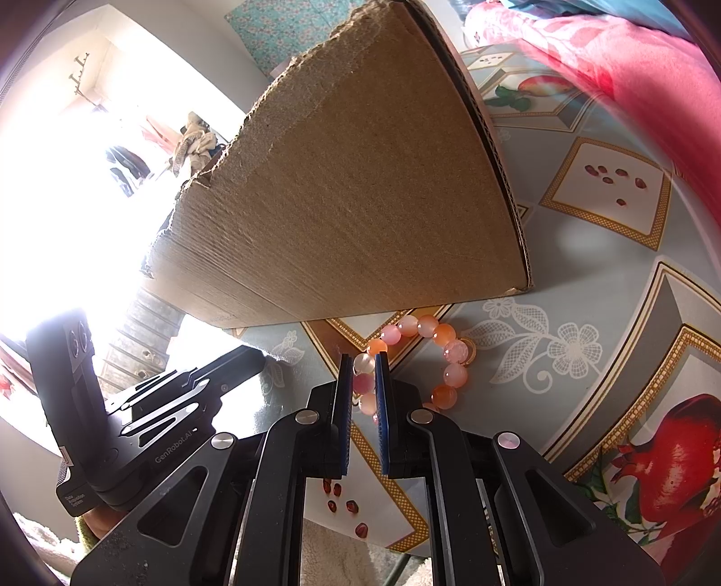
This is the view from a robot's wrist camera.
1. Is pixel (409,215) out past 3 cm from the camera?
Yes
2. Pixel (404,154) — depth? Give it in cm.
Around 5.8 cm
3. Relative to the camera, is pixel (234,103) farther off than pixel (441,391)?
Yes
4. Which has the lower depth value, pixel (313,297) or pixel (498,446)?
Pixel (498,446)
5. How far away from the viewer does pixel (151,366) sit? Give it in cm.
Around 165.1 cm
